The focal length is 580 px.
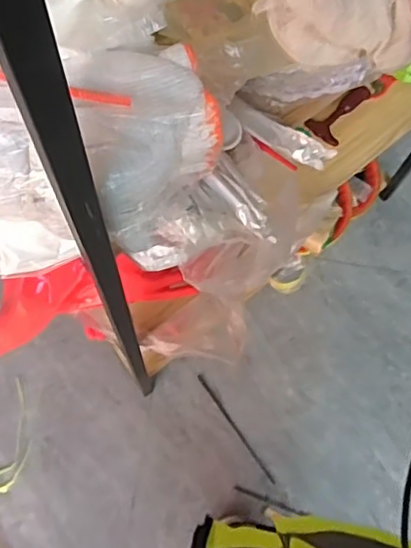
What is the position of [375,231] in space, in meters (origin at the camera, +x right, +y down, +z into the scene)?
(0.394, -0.111, 1.410)

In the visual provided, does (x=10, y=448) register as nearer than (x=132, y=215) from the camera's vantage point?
No

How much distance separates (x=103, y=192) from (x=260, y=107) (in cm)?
23.0

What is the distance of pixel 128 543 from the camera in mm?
1234

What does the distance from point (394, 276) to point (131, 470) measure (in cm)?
68.5

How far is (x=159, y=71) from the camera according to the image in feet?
1.332

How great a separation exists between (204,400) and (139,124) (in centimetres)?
99.4

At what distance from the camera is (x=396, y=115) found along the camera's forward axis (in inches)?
39.26

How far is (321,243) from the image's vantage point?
4.016 feet

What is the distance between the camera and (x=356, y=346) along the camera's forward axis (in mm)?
1302

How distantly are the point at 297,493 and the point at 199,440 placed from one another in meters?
0.205

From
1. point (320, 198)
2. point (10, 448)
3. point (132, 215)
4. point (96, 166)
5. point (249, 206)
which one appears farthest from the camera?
point (10, 448)

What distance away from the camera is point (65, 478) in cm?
124.8

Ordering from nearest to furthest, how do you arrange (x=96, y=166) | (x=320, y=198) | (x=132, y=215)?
(x=96, y=166) → (x=132, y=215) → (x=320, y=198)

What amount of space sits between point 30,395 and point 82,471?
0.188m

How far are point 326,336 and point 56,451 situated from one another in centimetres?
60.8

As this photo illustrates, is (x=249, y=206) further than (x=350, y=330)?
No

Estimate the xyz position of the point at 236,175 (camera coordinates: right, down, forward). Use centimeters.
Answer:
(2.8, -8.8, 51.0)

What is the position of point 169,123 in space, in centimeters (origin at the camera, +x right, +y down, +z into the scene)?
(-2.5, -10.6, 39.3)

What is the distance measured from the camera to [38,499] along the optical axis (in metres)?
1.247

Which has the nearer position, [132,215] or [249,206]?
[132,215]

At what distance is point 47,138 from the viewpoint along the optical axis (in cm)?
25.3

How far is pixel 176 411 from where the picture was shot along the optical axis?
130.6 centimetres
